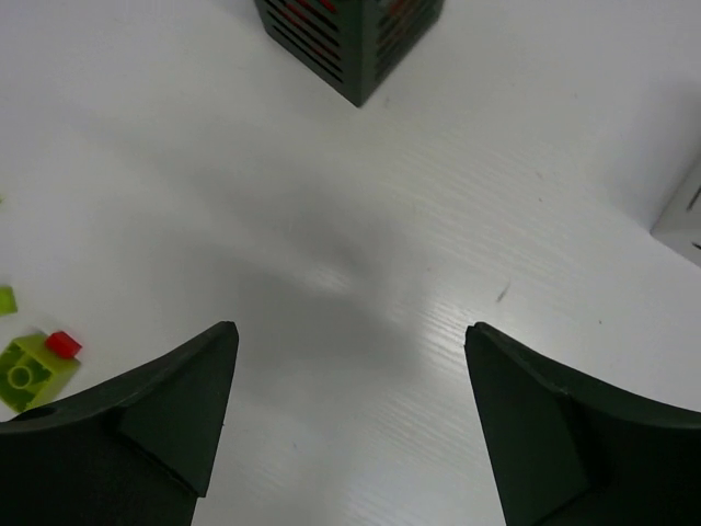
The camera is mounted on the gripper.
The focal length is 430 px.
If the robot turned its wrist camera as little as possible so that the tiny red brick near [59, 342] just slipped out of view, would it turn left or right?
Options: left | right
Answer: right
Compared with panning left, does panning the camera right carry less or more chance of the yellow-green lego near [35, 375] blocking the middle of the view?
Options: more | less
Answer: less
